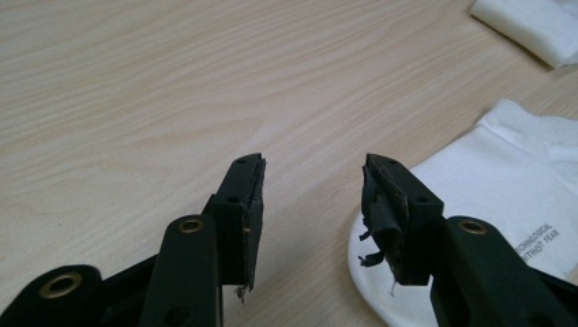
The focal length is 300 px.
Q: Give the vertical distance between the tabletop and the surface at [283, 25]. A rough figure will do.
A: 0 in.
